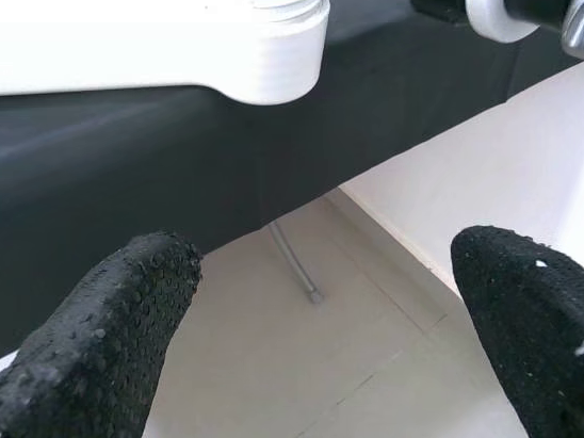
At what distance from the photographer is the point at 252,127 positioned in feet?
0.928

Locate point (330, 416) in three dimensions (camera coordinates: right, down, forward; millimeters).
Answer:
(78, 393, 868)

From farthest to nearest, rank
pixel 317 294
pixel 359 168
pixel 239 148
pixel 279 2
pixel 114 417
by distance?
1. pixel 317 294
2. pixel 359 168
3. pixel 239 148
4. pixel 279 2
5. pixel 114 417

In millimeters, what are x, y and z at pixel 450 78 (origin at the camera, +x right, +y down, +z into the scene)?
(134, -119, 363)

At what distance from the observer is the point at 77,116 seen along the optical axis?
0.232m

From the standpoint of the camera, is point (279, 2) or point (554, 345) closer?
point (554, 345)

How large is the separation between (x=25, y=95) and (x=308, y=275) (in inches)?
34.74

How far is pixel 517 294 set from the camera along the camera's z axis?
0.074 metres

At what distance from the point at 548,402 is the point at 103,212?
0.805 ft

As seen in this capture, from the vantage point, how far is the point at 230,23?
22.0 centimetres

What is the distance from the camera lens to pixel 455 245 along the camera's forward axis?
99mm

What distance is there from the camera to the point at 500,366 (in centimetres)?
8.2

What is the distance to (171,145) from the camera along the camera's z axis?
0.844ft

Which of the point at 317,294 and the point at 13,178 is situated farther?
the point at 317,294

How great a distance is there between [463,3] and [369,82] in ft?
0.349

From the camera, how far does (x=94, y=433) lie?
6.1 centimetres

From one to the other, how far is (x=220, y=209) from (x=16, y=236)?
0.414 feet

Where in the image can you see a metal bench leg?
(296, 268)
